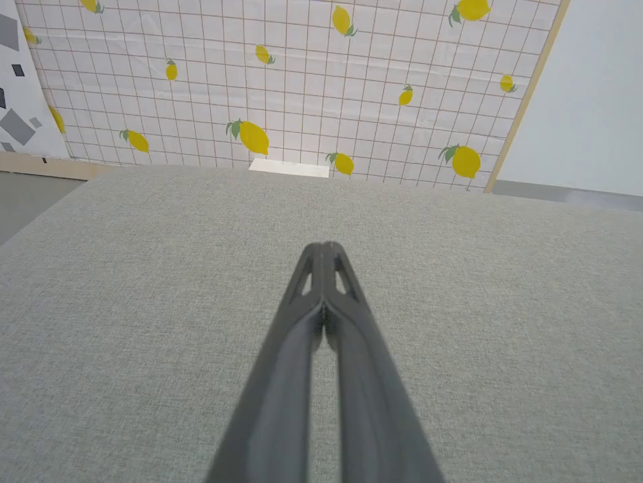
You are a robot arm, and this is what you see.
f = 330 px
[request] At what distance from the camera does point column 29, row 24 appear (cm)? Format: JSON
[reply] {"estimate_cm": 73.6}
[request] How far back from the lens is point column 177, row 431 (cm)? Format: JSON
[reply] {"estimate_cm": 17.4}
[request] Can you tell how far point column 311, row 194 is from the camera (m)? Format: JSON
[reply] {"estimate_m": 0.391}
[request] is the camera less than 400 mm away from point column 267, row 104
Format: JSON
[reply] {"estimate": false}
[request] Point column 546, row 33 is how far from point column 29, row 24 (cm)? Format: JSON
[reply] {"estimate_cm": 124.4}
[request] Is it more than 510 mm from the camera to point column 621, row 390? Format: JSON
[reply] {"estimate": false}
